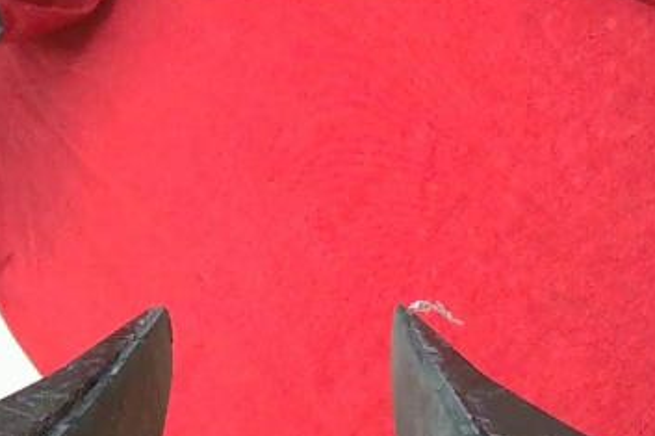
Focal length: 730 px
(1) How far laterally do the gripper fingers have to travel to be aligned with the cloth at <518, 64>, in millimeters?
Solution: Right 87 millimeters
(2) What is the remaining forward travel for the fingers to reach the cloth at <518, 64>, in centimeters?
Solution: 15.0 centimeters
